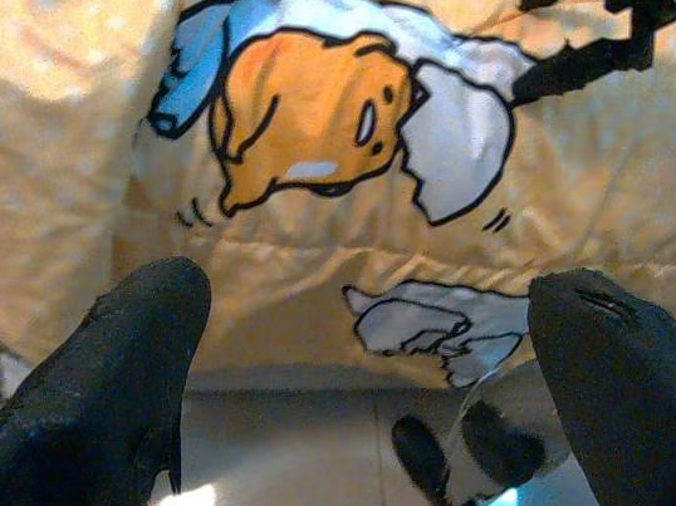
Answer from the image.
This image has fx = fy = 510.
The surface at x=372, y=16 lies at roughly 0.364 meters from the camera.
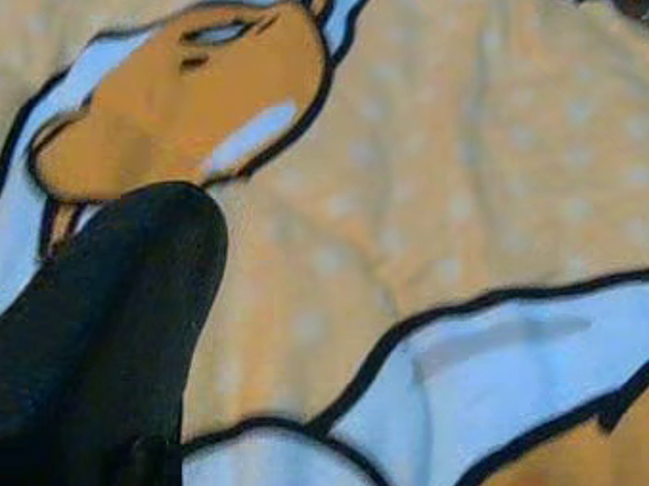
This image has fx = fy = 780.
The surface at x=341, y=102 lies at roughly 0.307 meters from the camera.
